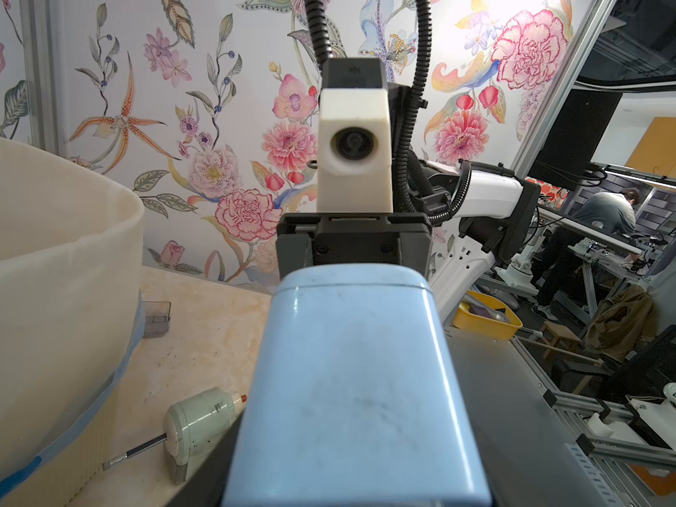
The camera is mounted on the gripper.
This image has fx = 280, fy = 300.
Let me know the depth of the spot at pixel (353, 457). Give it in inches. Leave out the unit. 2.0
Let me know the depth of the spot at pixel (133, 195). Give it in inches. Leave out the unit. 11.4
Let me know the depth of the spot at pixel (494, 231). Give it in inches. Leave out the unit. 16.5
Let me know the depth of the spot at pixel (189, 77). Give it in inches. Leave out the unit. 24.3
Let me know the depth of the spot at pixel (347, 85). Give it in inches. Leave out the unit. 4.4
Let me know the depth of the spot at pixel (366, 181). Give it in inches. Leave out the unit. 5.6
